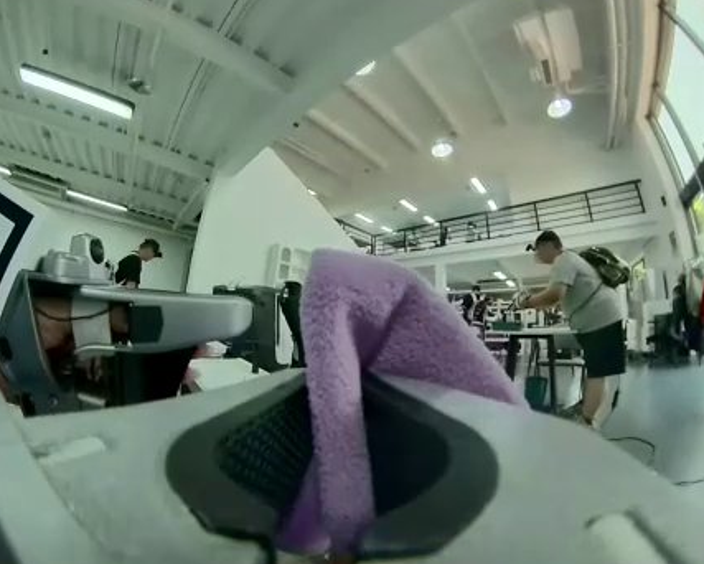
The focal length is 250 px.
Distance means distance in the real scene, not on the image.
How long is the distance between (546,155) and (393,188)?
155.35 inches

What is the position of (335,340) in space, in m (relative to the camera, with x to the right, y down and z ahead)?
(-0.006, 0.021, 0.090)

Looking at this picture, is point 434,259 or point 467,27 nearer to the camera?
point 467,27

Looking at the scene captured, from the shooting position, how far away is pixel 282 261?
3.802 metres

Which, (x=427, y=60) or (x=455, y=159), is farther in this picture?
(x=455, y=159)

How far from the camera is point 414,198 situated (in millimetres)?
6578

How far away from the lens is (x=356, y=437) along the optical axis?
85 millimetres

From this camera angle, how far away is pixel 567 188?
4.379m

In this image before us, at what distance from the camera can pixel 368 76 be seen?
3.430 meters

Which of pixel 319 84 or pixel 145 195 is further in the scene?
pixel 145 195

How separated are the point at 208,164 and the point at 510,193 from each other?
250.12 inches

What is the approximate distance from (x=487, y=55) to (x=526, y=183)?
3.212 m

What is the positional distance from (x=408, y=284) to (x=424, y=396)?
4.5 cm

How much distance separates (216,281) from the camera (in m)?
2.720

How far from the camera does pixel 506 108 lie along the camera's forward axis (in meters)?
3.809

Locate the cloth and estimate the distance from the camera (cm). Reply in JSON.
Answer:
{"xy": [373, 342], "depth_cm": 10.0}

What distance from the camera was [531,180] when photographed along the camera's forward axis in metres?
4.827

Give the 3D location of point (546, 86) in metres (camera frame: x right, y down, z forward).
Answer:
(3.645, -3.387, 3.020)
